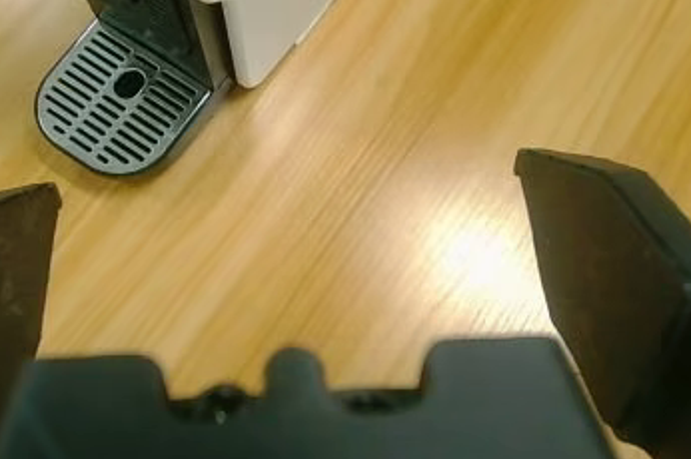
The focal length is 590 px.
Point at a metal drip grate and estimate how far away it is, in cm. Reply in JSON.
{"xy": [114, 106], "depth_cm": 33.0}
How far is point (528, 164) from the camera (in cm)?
11.9
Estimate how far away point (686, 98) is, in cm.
35.7
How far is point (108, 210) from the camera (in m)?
0.342
